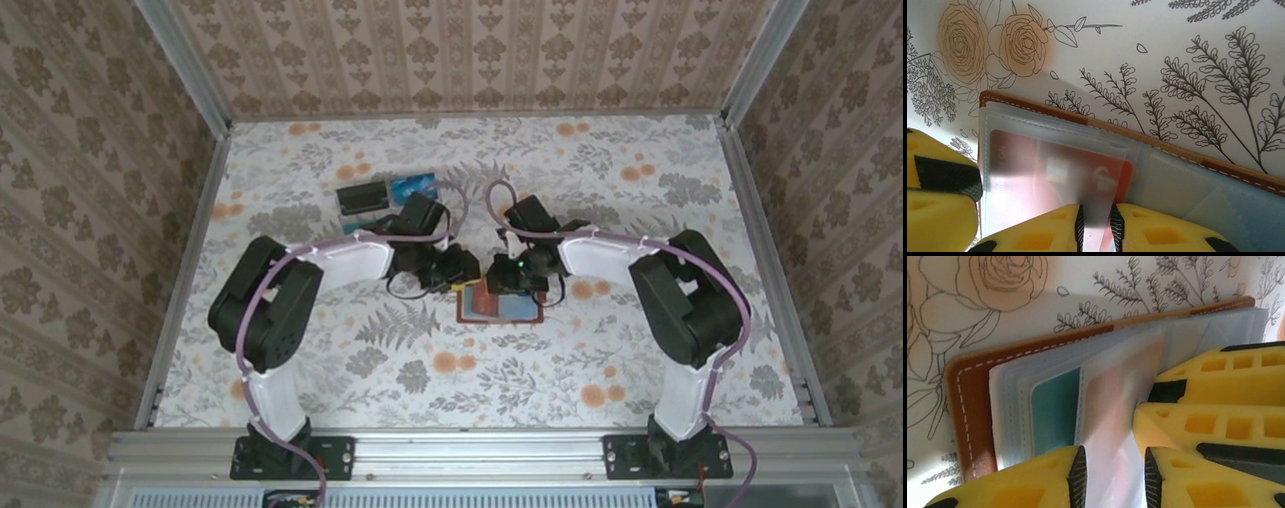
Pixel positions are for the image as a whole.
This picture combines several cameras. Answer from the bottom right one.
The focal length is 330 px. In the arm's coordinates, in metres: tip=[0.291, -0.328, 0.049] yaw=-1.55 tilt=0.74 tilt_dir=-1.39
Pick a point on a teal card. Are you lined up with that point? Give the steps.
Teal card: pixel (1054, 412)
Spot straight below the gripper: (1080, 435)
Offset right in the image ≈ -0.006 m
Offset up in the image ≈ 0.009 m
Image right, in the arm's axes = (cos(yaw), sin(yaw)) = (cos(-1.55), sin(-1.55)) = (0.021, -1.000)
Image up, in the arm's axes = (-sin(yaw), cos(yaw)) = (1.000, 0.021)
Move = offset right * image right + offset up * image up = -0.006 * (0.021, -1.000) + 0.009 * (1.000, 0.021) = (0.009, 0.006) m
Target = tip + move = (0.291, -0.328) + (0.009, 0.006) = (0.300, -0.322) m
Length of the move = sqrt(0.009^2 + 0.006^2) = 0.011 m
Lined up (within 0.02 m)? 0.011 < 0.02, so yes
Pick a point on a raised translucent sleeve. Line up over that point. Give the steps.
Raised translucent sleeve: pixel (1119, 391)
Spot straight below the gripper: (1080, 435)
Offset right in the image ≈ 0.021 m
Offset up in the image ≈ 0.007 m
Image right, in the arm's axes = (cos(yaw), sin(yaw)) = (cos(-1.55), sin(-1.55)) = (0.021, -1.000)
Image up, in the arm's axes = (-sin(yaw), cos(yaw)) = (1.000, 0.021)
Move = offset right * image right + offset up * image up = 0.021 * (0.021, -1.000) + 0.007 * (1.000, 0.021) = (0.007, -0.021) m
Target = tip + move = (0.291, -0.328) + (0.007, -0.021) = (0.298, -0.349) m
Length of the move = sqrt(0.007^2 + (-0.021)^2) = 0.022 m
Already lined up (within 0.02 m)? 0.022 >= 0.02, so no
